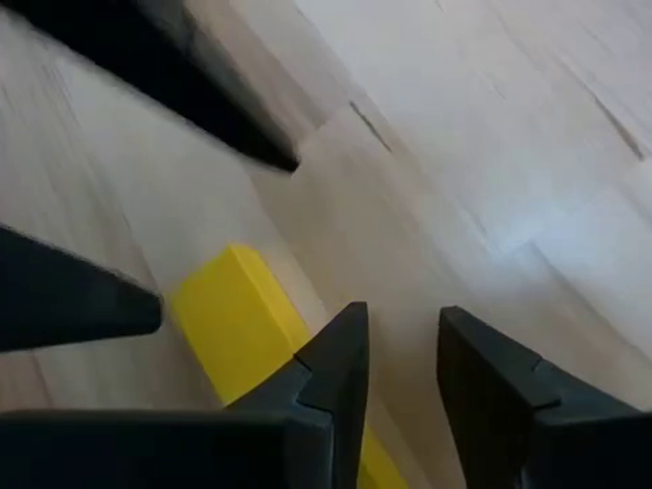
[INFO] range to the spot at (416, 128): 113 millimeters.
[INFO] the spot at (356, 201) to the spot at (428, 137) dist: 25 millimeters.
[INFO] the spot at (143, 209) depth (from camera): 145 millimeters.
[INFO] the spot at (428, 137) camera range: 112 millimeters.
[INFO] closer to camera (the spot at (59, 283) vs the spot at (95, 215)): The spot at (59, 283).
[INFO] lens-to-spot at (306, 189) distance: 123 millimeters.
